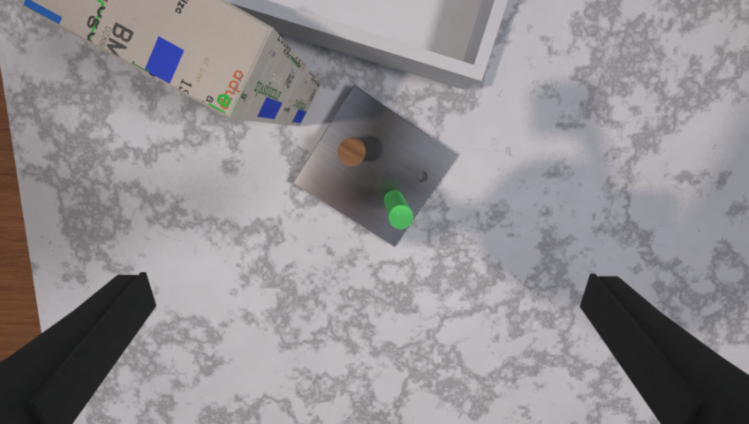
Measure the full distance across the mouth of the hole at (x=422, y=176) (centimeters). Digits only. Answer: 0.8
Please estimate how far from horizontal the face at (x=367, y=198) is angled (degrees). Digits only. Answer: 0
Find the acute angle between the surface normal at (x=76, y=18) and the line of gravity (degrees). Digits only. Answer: 0
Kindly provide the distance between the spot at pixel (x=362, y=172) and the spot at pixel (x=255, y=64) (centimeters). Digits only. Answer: 14.1
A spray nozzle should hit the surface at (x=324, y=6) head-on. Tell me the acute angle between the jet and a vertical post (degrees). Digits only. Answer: 0
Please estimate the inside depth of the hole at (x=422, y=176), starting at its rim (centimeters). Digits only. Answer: 0.4
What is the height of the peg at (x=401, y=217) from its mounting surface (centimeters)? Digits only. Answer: 5.7
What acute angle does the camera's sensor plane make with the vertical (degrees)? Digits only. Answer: 79
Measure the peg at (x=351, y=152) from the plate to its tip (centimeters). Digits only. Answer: 2.8
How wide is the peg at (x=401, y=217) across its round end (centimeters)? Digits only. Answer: 1.3
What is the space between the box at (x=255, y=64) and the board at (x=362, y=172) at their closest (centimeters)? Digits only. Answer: 1.6
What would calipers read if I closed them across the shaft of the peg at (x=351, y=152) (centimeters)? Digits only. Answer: 1.6
